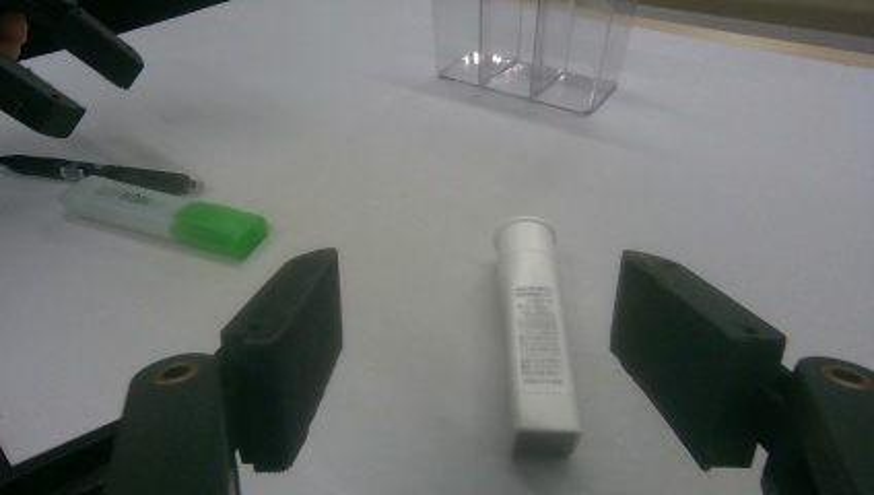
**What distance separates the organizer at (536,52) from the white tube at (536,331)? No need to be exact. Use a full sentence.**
Measured in 3D, the distance from the organizer to the white tube is 210mm.

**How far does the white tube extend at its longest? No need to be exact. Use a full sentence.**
The true length of the white tube, not its pixel size, is 90mm.

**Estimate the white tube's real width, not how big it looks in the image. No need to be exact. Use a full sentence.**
Measured across, the white tube comes to 21mm.

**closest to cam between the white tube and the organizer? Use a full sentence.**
Of the white tube and the organizer, the camera is closer to the white tube.

